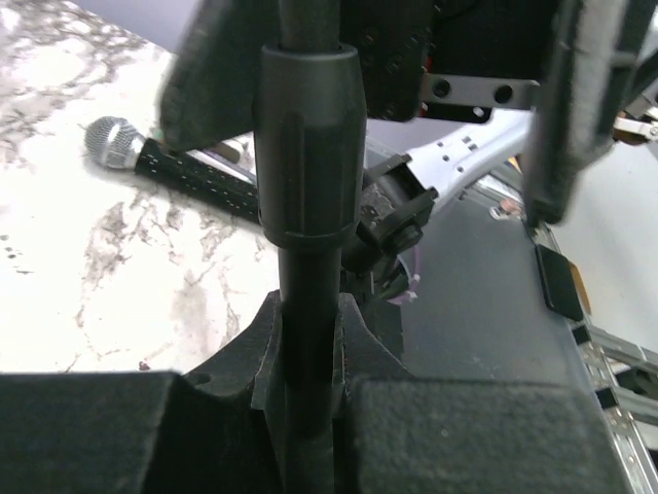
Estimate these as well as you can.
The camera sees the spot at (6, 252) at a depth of 32.0 cm.
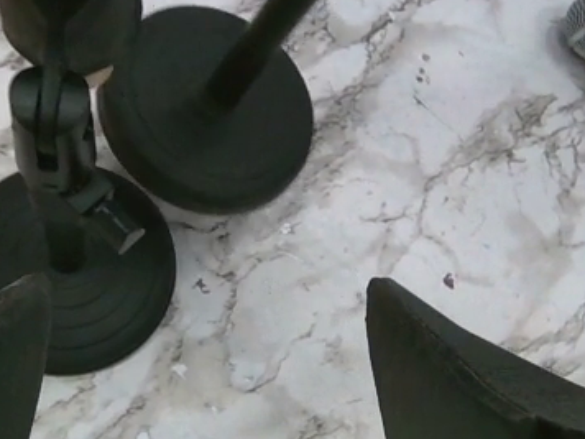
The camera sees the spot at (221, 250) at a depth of 36.3 cm.
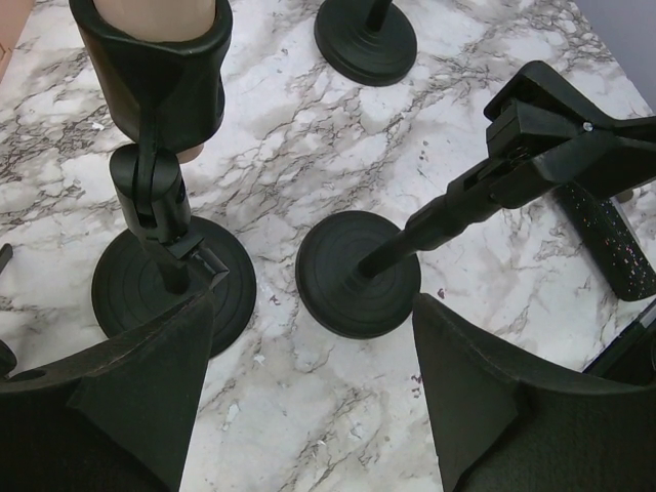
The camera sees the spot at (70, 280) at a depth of 28.0 cm.
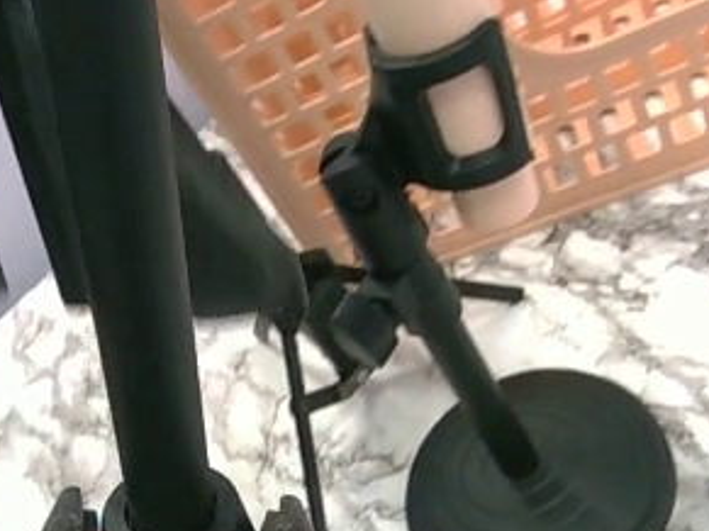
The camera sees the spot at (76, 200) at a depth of 9.6 cm.
